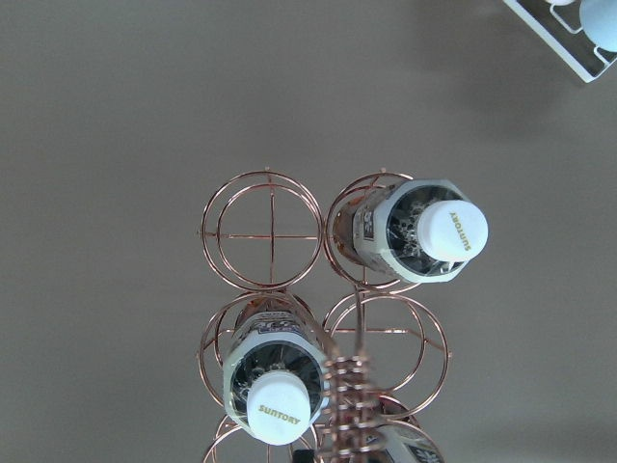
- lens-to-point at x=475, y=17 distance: 0.50 m
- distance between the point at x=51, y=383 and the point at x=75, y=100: 0.33 m
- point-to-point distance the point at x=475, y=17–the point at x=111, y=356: 0.56 m
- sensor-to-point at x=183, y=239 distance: 0.51 m
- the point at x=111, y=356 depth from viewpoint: 0.51 m
